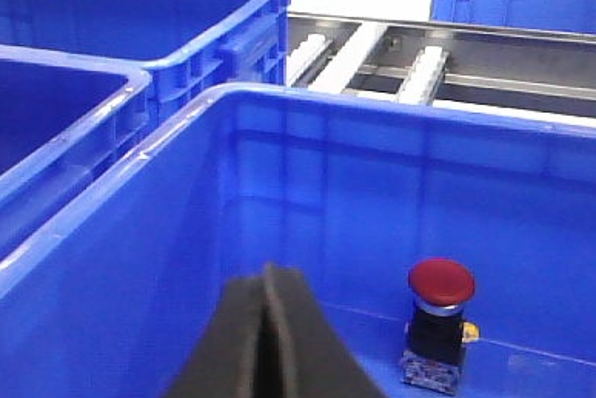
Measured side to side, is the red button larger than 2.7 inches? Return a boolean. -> False
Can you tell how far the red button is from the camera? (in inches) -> 16.5 inches.
